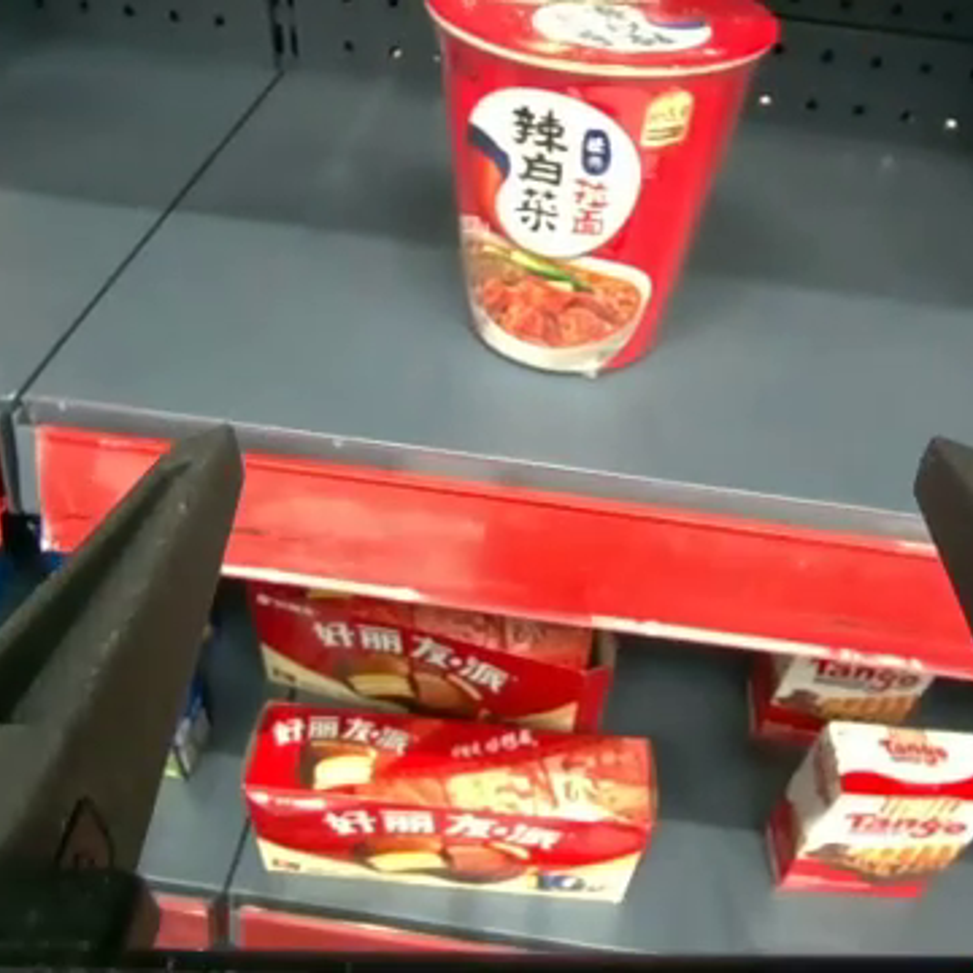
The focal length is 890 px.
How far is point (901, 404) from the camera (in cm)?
31.2
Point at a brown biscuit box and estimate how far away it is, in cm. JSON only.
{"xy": [398, 798], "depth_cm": 51.6}
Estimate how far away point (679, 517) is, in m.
0.27
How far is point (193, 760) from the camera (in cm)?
62.6
